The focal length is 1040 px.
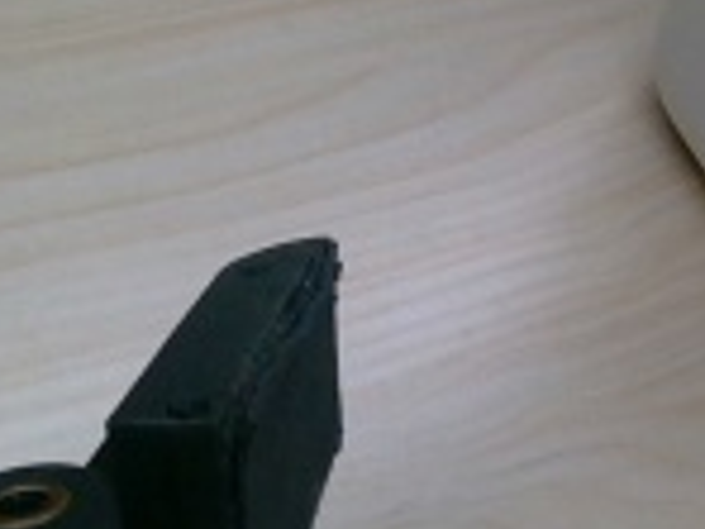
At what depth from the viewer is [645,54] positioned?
291 mm

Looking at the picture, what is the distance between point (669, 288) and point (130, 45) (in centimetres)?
14.8

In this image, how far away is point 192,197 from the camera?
0.247m

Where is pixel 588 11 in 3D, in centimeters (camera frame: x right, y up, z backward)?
(7.0, 7.5, -29.9)

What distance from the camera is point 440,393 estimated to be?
223mm

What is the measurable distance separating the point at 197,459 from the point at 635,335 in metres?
0.179

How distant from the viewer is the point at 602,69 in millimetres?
285

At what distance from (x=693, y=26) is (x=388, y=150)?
0.081 metres

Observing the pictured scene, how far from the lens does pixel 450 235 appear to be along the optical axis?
0.811ft

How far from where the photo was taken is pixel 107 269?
0.234 m

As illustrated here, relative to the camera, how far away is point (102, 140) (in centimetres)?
25.5

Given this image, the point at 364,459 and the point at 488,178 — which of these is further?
the point at 488,178

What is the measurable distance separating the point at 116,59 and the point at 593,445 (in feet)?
0.495

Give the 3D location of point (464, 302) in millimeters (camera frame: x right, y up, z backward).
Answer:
(26, -9, -237)

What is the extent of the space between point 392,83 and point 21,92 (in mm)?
90

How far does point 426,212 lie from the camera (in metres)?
0.251

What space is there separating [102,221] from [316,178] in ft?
0.163

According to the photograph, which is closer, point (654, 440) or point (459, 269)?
point (654, 440)

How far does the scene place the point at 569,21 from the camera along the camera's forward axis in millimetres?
295

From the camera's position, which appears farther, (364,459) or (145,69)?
(145,69)

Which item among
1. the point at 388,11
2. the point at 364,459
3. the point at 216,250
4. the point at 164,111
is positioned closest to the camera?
the point at 364,459

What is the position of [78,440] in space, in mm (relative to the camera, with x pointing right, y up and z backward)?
(-52, -34, -211)

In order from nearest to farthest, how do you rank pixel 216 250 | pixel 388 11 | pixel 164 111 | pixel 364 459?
pixel 364 459 → pixel 216 250 → pixel 164 111 → pixel 388 11
